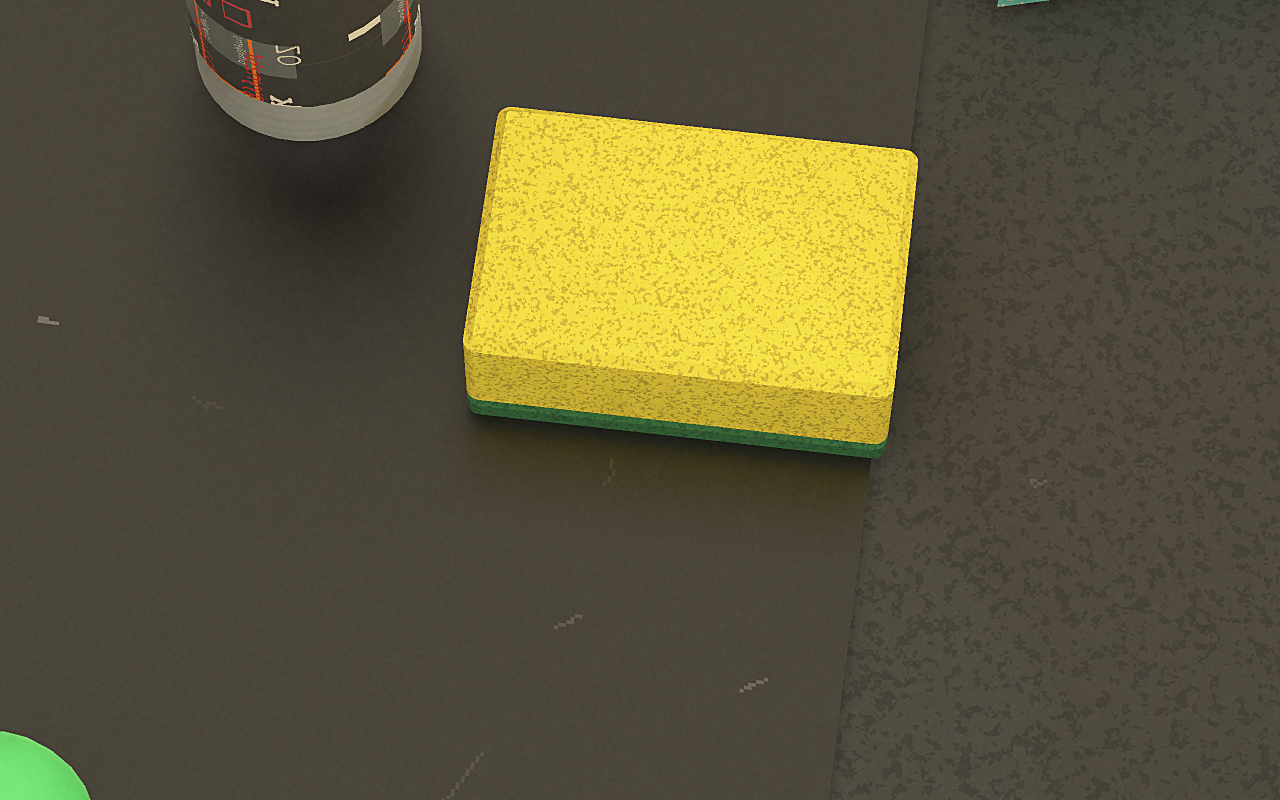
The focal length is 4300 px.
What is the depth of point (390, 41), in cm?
89.4
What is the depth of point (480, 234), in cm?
87.0
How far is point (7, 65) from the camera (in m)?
0.921
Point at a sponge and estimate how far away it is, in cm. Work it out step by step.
Position in the image: (690, 282)
Opposite edges: (475, 258), (902, 305)
Apparent size = √((902 - 475)² + (305 - 258)²) = 430 px
Actual size ≈ 8.6 cm
Distance from the camera = focal length × actual size / apparent size = 4300 × 8.6 / 430 = 86.0 cm
